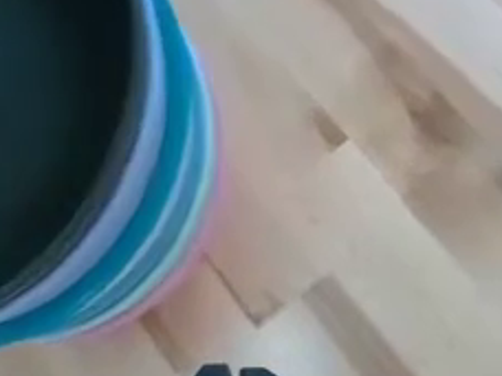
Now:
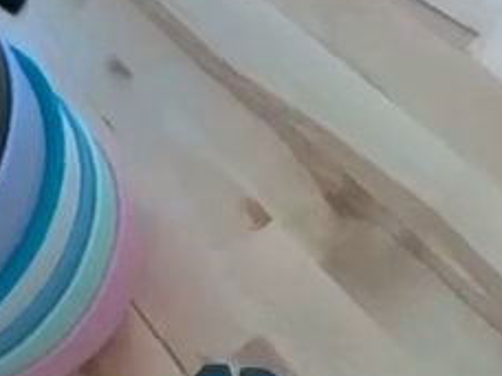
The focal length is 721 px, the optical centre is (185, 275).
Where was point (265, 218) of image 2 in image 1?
[339, 136]
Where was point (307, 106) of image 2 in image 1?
out of view
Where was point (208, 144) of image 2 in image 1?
[269, 37]
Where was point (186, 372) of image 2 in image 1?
[246, 310]
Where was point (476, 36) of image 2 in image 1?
out of view
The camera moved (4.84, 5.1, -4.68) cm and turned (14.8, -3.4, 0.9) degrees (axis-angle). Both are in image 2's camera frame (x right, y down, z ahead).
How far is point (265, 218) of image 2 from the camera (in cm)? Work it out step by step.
Match in image 1: (339, 136)
Lens distortion: small
Corrected for the turn = (339, 136) rotated by (-14.8, 3.4, -0.9) degrees = (381, 321)
Shift in x = 381 - 265 = 116 px
Pixels from centre = 381 - 185 = 196 px
Depth = (focal length · move right - pixels from centre · move ahead) / shift = (721 · 4.84 - 196 · (-4.68)) / 116 = (3489.64 - (-917.28)) / 116 = 4406.92 / 116 = 38.0 cm
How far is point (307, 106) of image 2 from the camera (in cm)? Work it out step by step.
Match in image 1: out of view, so can't triangulate
Estimated depth ≈ 39.5 cm
